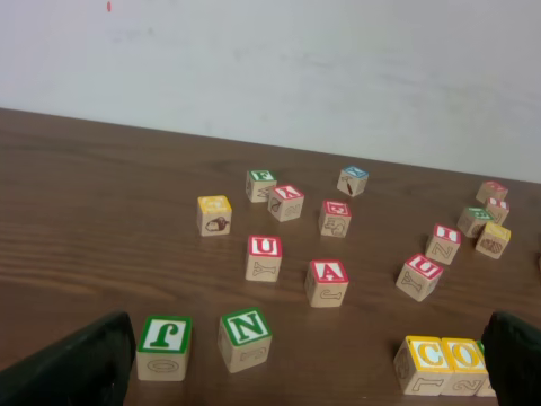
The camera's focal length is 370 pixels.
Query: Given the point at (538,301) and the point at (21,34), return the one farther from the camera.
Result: the point at (21,34)
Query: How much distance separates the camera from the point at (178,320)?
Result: around 0.260 meters
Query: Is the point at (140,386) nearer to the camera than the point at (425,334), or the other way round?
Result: the point at (140,386)
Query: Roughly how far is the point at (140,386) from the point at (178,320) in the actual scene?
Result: around 0.047 meters
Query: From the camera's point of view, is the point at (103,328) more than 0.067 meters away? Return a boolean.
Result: true
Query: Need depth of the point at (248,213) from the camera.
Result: around 0.438 meters
